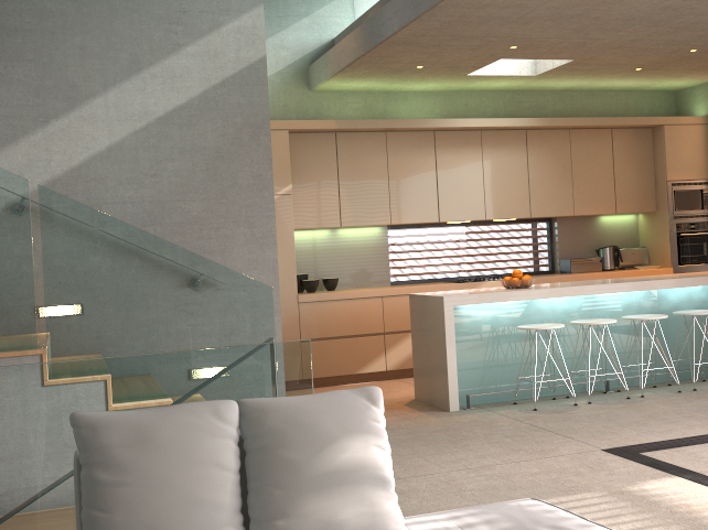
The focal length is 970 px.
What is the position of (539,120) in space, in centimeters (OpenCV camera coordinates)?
(194, -151, 1005)

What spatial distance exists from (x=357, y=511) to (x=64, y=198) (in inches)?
126

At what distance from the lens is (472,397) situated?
25.6 ft

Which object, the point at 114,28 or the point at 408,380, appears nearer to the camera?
the point at 114,28

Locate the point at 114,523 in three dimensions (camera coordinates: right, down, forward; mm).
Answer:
(-668, 724, 2792)

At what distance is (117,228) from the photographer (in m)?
5.58

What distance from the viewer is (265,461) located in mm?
2973

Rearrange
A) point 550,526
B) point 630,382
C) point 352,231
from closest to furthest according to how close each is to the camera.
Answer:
1. point 550,526
2. point 630,382
3. point 352,231

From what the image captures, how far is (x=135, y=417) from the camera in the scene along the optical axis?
2.91m

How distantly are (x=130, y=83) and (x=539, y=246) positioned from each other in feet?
18.1

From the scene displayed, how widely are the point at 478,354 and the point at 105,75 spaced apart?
3.53m

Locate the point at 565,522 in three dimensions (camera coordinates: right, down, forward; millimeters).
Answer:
(675, 825, 3099)

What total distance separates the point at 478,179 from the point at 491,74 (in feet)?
3.73

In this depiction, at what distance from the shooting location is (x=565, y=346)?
8.04 metres

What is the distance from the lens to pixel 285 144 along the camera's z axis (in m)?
9.29

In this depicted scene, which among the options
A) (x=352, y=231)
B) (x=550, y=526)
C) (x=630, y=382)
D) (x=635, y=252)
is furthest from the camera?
(x=635, y=252)

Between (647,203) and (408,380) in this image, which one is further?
(647,203)

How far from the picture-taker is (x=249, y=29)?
7.13 meters

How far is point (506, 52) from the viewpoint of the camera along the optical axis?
841cm

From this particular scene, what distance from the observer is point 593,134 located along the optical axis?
10482 millimetres

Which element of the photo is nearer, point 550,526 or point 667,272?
point 550,526

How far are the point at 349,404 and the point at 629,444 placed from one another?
3.43 metres

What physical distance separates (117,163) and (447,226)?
179 inches
